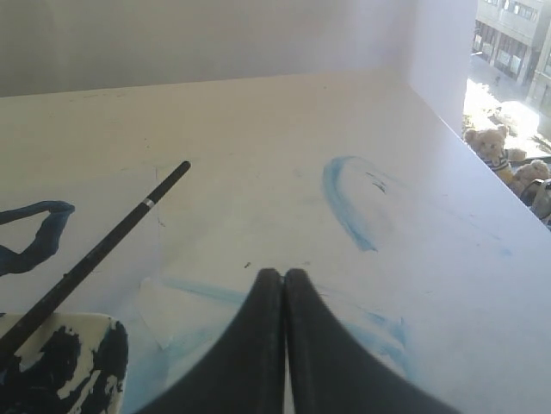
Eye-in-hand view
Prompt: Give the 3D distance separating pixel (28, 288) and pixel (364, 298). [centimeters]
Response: 26.3 centimeters

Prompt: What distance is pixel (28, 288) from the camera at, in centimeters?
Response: 34.0 centimeters

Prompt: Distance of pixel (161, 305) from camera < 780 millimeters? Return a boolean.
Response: True

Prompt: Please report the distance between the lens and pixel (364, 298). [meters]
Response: 0.316 meters

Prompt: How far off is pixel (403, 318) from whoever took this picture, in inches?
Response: 11.8 inches

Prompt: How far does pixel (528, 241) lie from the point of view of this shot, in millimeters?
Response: 360 millimeters

